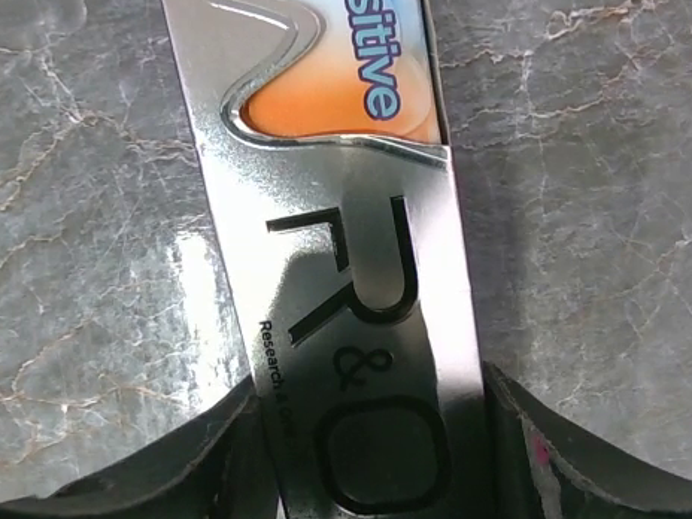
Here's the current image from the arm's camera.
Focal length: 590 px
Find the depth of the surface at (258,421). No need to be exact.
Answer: Maybe 4 inches.
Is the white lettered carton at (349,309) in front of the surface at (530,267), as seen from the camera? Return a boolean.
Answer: true
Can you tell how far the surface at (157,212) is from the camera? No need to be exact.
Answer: I'd estimate 6 inches.
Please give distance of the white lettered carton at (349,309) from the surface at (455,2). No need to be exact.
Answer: 3 inches or so.
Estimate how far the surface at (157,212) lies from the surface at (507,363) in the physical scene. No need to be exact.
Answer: I'd say 4 inches.
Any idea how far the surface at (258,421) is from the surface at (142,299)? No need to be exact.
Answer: My estimate is 3 inches.
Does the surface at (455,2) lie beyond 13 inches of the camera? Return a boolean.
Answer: false
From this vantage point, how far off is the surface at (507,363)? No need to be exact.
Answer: Maybe 6 inches.
